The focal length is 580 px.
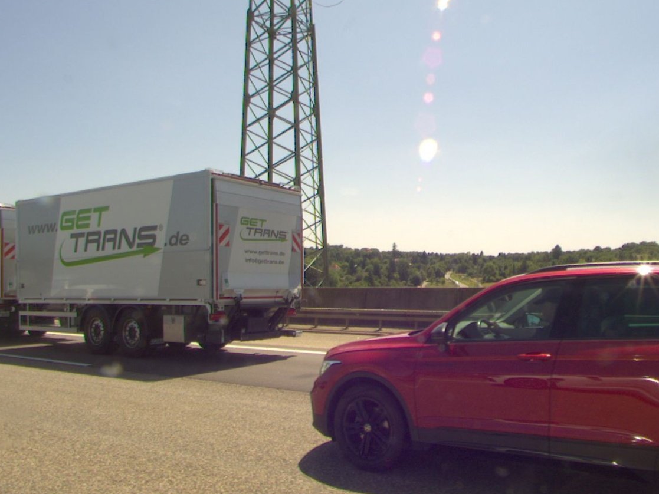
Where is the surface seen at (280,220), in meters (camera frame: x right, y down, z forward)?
(-1.02, -0.54, 12.82)

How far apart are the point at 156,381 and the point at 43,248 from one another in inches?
280

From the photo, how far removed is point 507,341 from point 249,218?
28.6 feet

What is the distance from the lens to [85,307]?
601 inches

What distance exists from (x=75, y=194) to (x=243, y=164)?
40.8 meters

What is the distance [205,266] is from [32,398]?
3556 mm

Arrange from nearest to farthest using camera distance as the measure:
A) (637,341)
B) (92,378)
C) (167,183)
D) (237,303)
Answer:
(637,341)
(92,378)
(237,303)
(167,183)

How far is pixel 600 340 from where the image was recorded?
3.65 m

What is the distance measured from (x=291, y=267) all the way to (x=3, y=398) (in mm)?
6039

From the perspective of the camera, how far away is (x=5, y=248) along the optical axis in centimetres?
1671

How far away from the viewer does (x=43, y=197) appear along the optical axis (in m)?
15.1

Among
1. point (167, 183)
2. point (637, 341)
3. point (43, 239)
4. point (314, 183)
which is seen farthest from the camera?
point (314, 183)

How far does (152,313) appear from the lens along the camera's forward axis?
1283 centimetres

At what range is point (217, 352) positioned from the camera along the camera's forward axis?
1379 cm

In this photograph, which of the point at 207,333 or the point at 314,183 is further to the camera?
the point at 314,183

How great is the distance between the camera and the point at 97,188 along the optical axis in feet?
45.0

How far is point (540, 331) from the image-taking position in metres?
4.39

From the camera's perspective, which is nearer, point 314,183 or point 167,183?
point 167,183

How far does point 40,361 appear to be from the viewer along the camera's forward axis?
12.6 meters

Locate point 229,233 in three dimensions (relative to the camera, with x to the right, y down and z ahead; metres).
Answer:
(-1.88, -0.24, 11.56)

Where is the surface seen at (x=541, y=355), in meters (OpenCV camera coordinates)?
(1.47, 0.72, 3.83)

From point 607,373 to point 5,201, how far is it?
56.3 feet

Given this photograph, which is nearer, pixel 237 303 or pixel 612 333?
pixel 612 333
